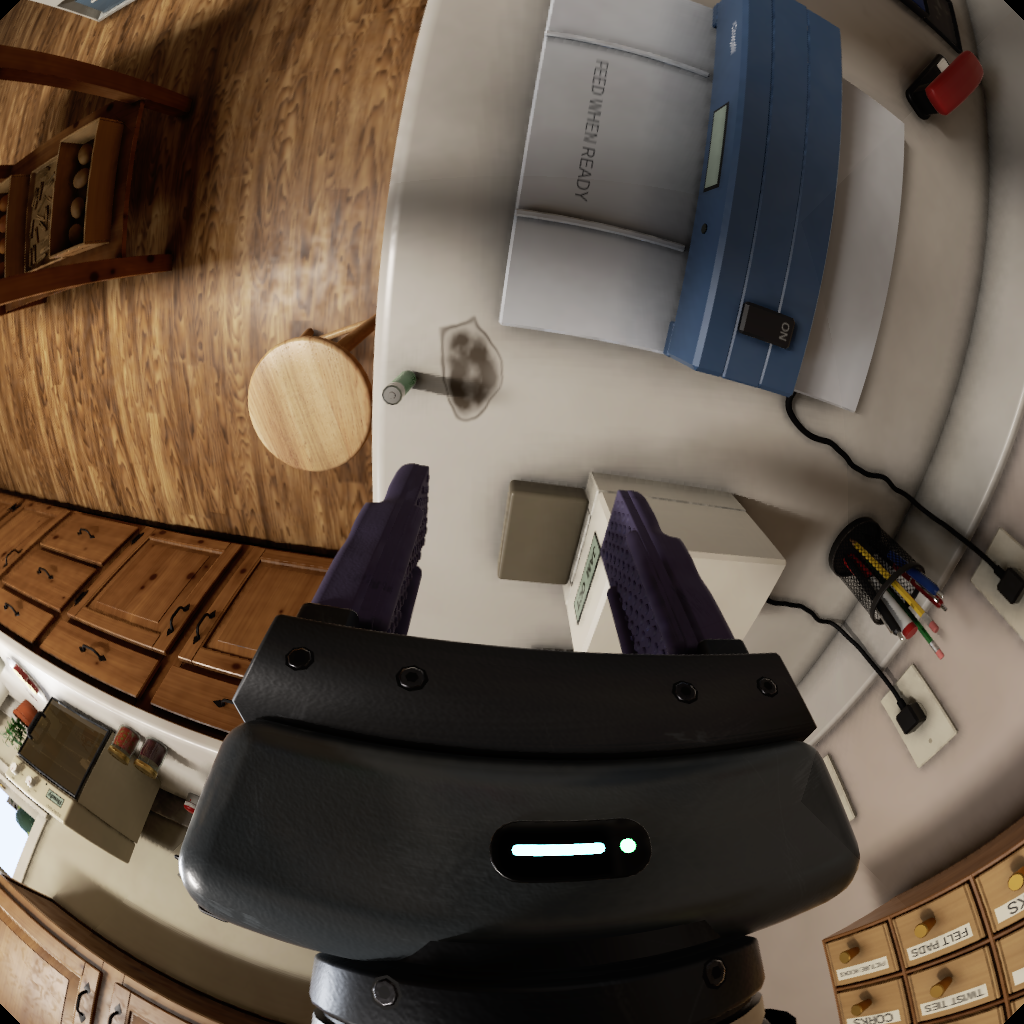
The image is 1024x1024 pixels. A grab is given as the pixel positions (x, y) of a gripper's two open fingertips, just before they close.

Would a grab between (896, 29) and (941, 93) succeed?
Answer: No

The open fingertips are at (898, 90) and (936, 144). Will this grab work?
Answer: No

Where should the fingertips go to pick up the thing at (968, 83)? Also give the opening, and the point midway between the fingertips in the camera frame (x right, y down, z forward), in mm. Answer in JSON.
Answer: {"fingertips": [[925, 49], [965, 112]], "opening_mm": 80, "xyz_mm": [440, -436, 88]}

